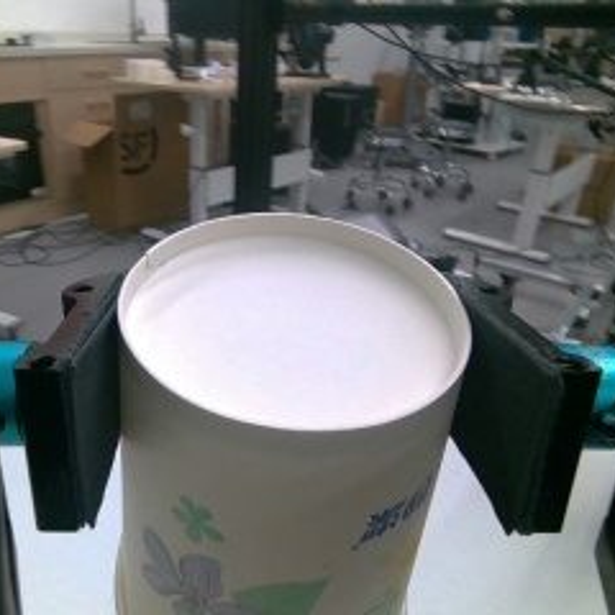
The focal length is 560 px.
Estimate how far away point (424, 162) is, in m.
4.010
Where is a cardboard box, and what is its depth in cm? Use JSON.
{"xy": [134, 183], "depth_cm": 263.1}
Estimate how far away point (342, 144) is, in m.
4.132
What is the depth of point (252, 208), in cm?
153.0
